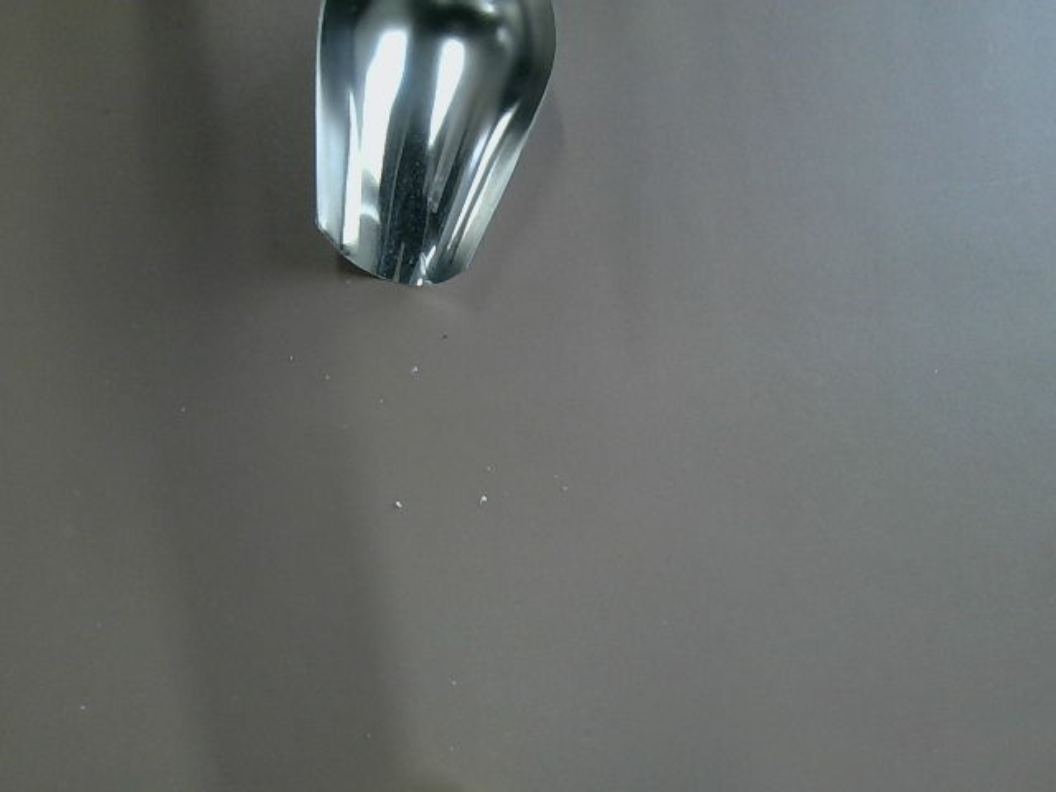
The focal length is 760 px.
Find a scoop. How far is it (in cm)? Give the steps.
Location: (426, 134)
Opposite edges: (314, 143), (525, 143)
Size in the image = 525 - 314 = 211 px
Physical size ≈ 8.8 cm
Distance = focal length * physical size / size in the image = 760 * 8.8 / 211 = 31.7 cm
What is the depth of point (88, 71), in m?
0.342
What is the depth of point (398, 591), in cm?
35.4
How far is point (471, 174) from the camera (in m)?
0.328
